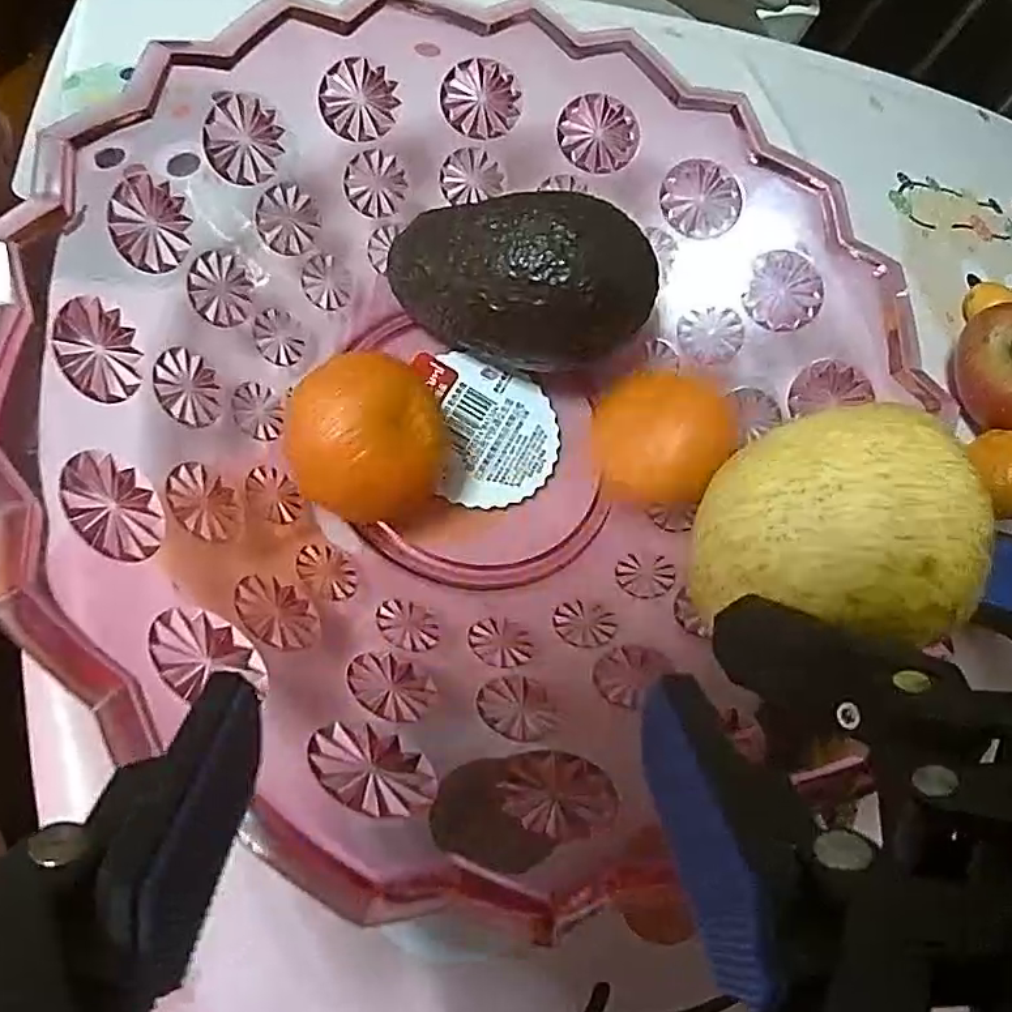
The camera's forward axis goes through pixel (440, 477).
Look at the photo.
Input: Camera-frame coordinates of the dark avocado (x right, y down, z forward), in cm?
Output: (2.3, -5.9, 22.0)
Input: Express the location of the yellow speckled pear relative to the camera as a 3D vector in cm, with the axes being x right, y down, z forward.
Output: (7.7, 0.6, 13.9)
